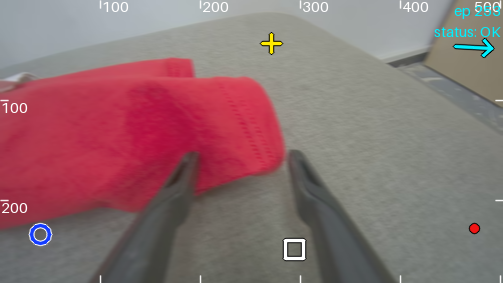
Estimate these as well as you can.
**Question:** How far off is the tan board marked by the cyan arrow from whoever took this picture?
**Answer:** roughly 687 mm

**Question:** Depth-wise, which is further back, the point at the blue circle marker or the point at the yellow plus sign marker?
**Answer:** the point at the yellow plus sign marker

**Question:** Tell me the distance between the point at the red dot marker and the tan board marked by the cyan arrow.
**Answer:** roughly 960 mm

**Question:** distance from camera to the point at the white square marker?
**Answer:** roughly 103 mm

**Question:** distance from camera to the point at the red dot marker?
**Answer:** roughly 113 mm

